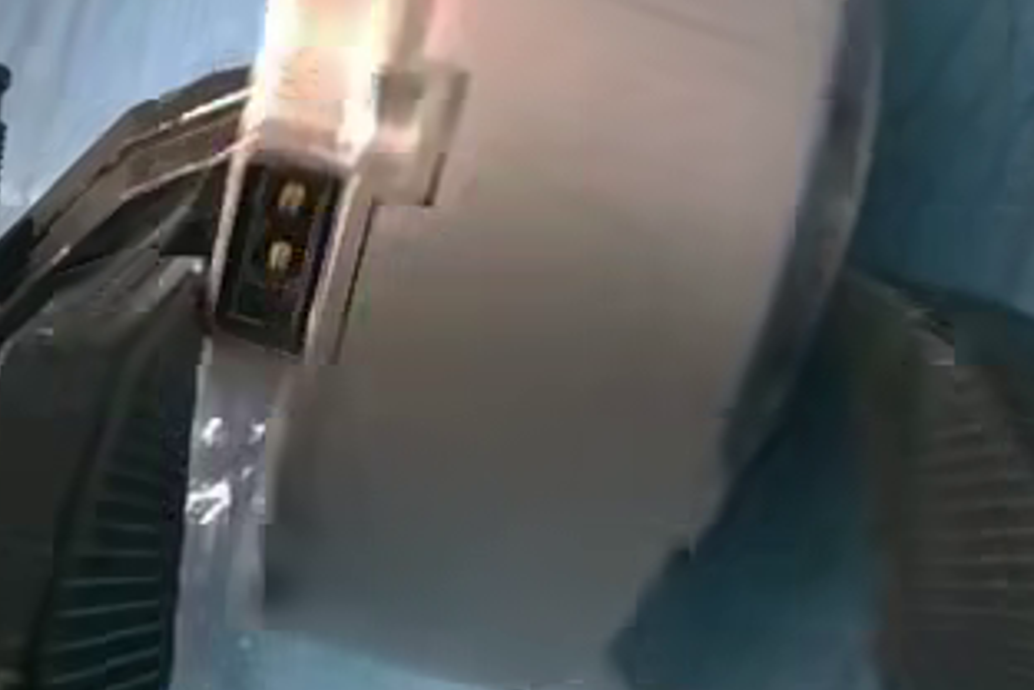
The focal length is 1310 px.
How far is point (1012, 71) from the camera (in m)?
0.110
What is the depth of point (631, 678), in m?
0.131
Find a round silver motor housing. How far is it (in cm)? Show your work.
Position in the image: (551, 167)
Endpoints: (252, 77), (844, 238)
Size in the image = √((844 - 252)² + (238 - 77)²) = 614 px
True size ≈ 4.4 cm
Depth = focal length × true size / size in the image = 1310 × 4.4 / 614 = 9.4 cm
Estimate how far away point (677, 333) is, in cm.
8.6
